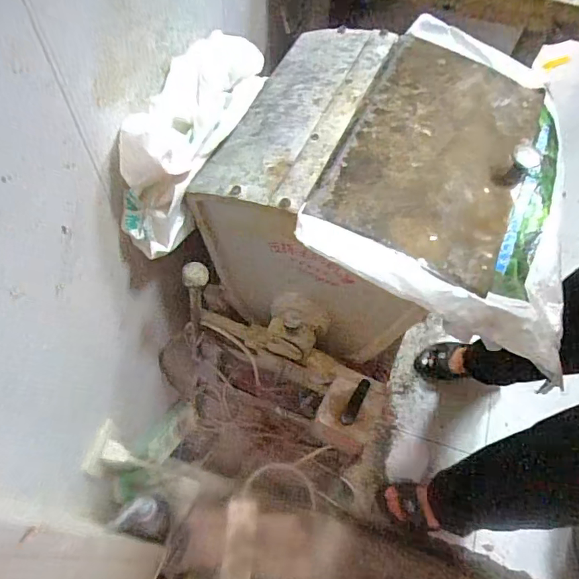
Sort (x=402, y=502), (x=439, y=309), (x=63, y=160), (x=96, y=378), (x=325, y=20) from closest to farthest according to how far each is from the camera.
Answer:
(x=63, y=160)
(x=439, y=309)
(x=96, y=378)
(x=325, y=20)
(x=402, y=502)

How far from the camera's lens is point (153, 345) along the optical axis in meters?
0.86

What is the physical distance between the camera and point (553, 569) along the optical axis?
1.02 m

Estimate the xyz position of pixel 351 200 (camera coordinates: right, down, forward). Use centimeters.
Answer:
(7.5, -10.8, 58.1)

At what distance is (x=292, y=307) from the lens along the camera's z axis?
753 mm

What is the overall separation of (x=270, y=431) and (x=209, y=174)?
2.374ft

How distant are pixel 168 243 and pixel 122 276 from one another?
0.09m

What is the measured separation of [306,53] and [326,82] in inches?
3.94

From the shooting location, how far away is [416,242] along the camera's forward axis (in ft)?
1.86

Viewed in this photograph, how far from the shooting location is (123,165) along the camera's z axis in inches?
21.80

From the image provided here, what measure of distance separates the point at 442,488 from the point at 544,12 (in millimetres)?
865

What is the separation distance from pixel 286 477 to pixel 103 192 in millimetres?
742

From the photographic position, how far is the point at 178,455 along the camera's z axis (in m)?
1.05

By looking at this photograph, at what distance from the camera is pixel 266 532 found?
85.0cm

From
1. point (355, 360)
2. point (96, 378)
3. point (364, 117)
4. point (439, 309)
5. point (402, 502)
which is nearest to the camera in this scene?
point (439, 309)

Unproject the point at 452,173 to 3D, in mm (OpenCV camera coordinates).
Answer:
(213, -151, 626)

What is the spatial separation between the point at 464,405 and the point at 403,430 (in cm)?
17.2

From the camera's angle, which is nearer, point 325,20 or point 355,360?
point 355,360

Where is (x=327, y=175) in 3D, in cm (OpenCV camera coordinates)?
(4.7, -14.3, 60.0)

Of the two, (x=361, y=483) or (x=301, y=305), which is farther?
(x=361, y=483)

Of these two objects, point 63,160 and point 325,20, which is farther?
point 325,20

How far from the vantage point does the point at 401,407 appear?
1.20m

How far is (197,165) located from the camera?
0.63 metres
